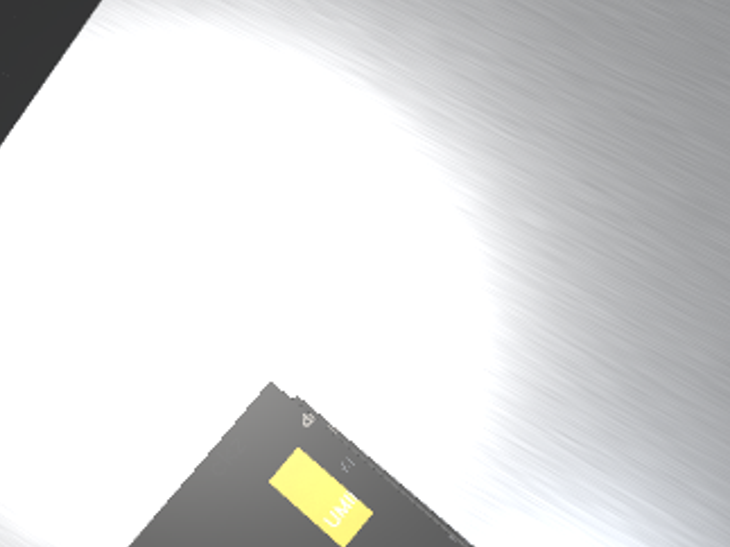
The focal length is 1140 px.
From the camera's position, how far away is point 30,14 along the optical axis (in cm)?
158.4

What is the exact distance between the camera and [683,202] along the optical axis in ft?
1.347

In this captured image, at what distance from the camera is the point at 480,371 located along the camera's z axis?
0.412 m

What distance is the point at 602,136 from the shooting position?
16.71 inches

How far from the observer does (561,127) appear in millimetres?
429
